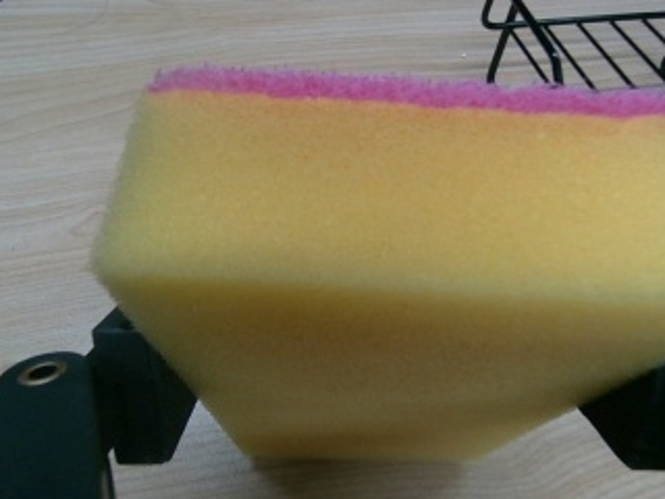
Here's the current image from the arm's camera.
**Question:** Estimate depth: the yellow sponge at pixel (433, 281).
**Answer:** 4.0 cm

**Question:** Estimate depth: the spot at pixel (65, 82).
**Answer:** 22.6 cm

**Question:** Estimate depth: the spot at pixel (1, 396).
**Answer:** 6.0 cm

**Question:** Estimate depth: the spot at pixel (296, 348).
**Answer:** 5.2 cm

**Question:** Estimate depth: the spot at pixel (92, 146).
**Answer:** 20.4 cm

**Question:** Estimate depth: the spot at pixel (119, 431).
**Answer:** 7.4 cm

